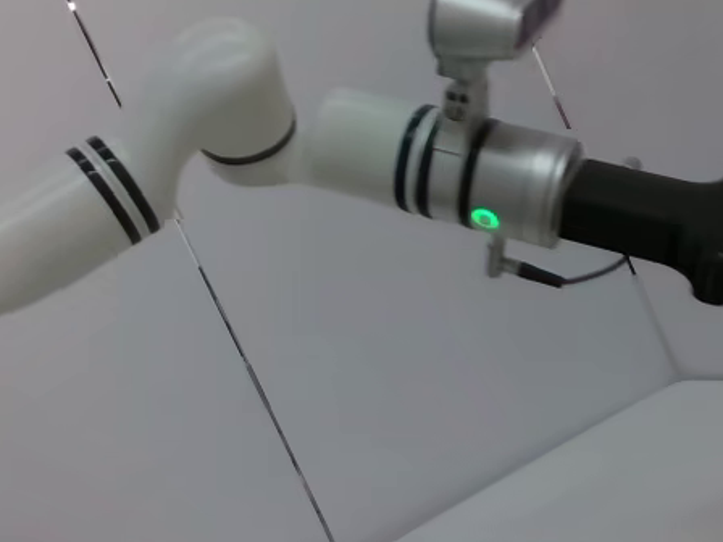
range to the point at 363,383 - 951 mm
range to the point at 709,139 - 807 mm
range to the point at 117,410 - 904 mm
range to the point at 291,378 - 938 mm
